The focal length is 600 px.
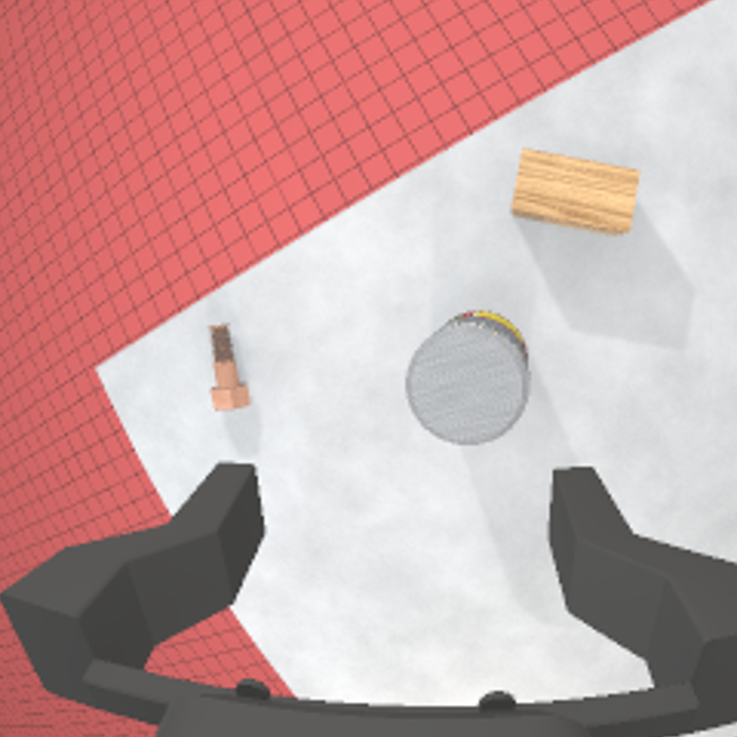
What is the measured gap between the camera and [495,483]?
1.536 feet

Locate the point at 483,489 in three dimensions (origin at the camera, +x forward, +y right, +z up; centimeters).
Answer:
(47.2, 9.0, -10.0)

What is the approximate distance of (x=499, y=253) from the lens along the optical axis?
17.13 inches

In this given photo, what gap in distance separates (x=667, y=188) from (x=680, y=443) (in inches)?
7.93

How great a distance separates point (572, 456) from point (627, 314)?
119 mm

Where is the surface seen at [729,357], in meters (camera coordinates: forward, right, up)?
(0.404, 0.277, -0.004)

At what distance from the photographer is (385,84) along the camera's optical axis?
1096mm

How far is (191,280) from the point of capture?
1278 millimetres

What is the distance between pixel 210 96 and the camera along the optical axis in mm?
1197

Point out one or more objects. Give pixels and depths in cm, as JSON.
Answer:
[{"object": "bolt", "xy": [225, 373], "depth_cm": 48.4}, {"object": "block", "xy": [575, 191], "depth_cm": 35.5}, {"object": "can", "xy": [471, 379], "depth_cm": 34.7}]

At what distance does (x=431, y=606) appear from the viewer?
0.503m

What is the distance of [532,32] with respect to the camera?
100.2 centimetres

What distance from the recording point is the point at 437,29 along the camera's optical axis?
1.048 m
